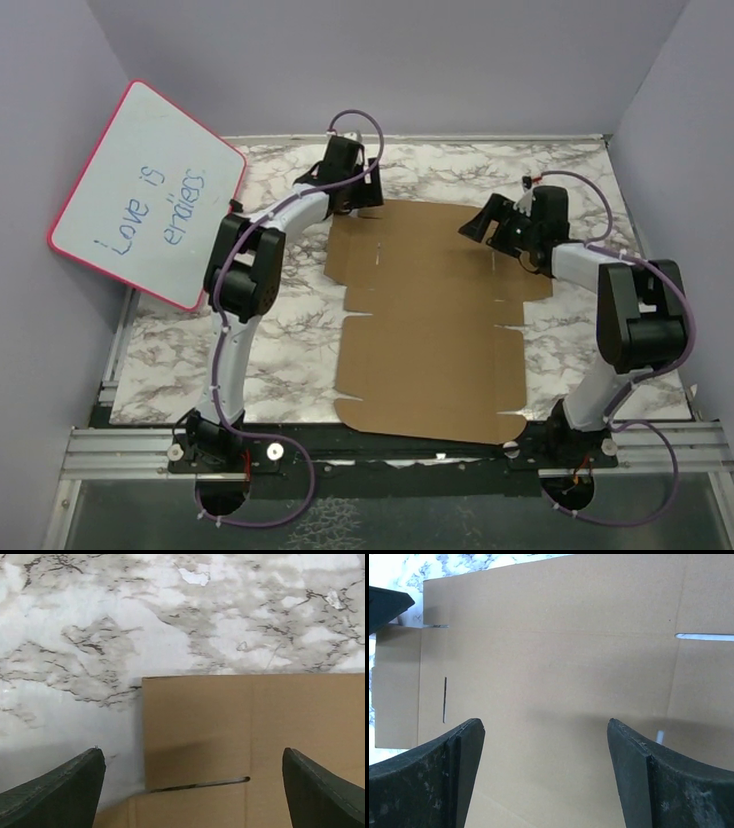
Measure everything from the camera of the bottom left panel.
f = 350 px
Which way is the brown sheet located at column 346, row 732 from the gripper, left or right? Tell me briefly.
Confirmed: right.
Looking down the gripper's axis, how far ahead of the tips is the short slit located at column 199, row 785? Tell me briefly.
0.9 cm forward.
how far is the short slit located at column 199, row 785 off the gripper centerline, left or right? Tell me briefly.
Close to 0.2 cm to the right.
